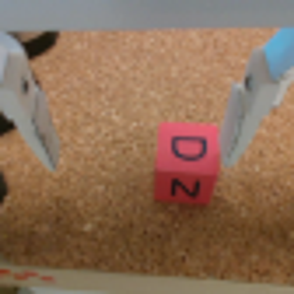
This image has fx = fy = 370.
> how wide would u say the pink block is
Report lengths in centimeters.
Approx. 3.4 cm.
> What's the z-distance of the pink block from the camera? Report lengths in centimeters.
Approx. 19.8 cm.
